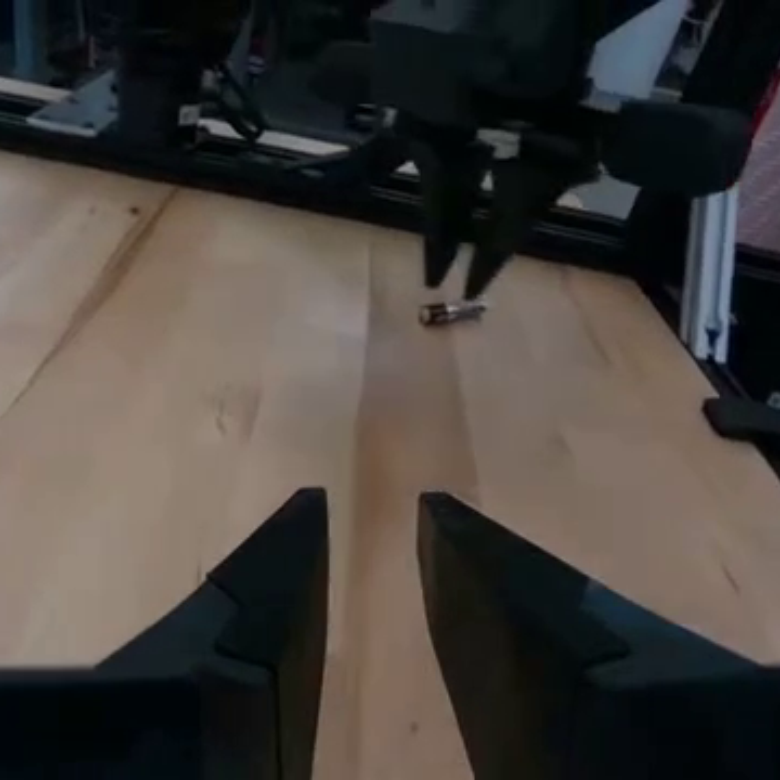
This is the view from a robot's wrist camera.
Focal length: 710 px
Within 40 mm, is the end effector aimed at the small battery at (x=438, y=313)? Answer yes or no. No.
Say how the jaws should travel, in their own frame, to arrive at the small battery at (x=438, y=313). 61 mm right, 32 mm down, 281 mm forward.
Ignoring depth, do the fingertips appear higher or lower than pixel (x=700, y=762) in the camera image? Higher.
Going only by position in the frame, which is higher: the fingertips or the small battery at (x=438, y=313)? The small battery at (x=438, y=313).
